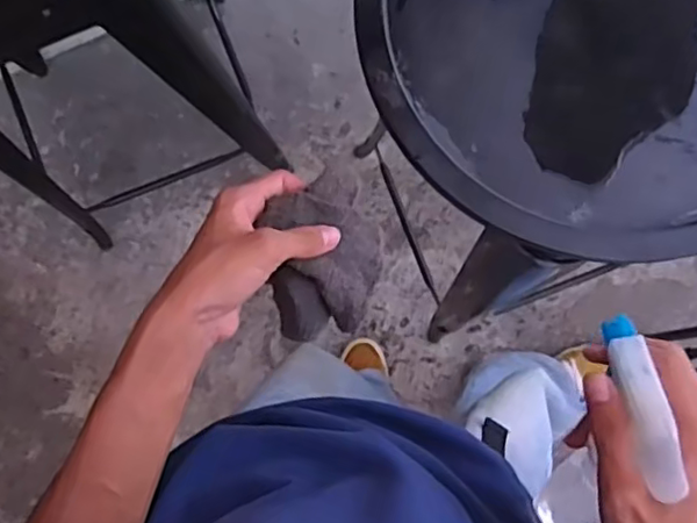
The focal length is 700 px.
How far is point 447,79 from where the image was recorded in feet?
2.07

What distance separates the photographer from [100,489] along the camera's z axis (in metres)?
0.37

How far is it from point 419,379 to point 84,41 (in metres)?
0.97

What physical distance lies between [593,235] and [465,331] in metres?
0.77

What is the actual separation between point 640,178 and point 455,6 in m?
0.23

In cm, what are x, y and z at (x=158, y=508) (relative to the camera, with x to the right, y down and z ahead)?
(-11.1, 14.4, 40.9)

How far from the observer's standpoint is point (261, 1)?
1403 millimetres

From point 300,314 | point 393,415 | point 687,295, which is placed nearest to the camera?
point 300,314

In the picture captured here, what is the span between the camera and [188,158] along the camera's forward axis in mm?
1385

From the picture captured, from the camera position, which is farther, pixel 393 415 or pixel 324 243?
pixel 393 415

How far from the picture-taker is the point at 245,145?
1.17 m

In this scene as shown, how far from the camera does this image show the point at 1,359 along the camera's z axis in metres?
1.39

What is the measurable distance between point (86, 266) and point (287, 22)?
0.64 metres

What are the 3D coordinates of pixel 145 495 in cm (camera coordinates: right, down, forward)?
(-11.3, 13.1, 39.2)

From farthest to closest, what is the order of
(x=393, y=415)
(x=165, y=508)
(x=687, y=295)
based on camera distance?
(x=687, y=295) → (x=393, y=415) → (x=165, y=508)

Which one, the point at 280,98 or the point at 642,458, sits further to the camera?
the point at 280,98

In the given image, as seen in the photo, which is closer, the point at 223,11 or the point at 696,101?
the point at 696,101

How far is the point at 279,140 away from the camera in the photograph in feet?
4.63

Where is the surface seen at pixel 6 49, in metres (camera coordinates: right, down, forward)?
(-0.360, -0.223, 0.737)

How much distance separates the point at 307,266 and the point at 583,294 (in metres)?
1.04

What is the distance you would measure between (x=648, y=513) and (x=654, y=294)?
3.529ft

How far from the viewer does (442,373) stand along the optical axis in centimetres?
135.6

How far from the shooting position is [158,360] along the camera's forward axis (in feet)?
1.27
